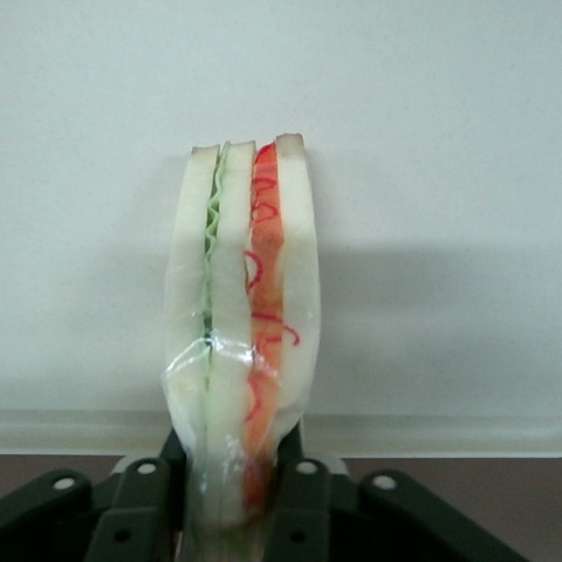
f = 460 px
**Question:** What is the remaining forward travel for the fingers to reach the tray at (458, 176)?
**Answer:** 46 millimetres.

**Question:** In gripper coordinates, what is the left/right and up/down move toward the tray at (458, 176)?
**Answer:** 91 millimetres to the right / 93 millimetres up.

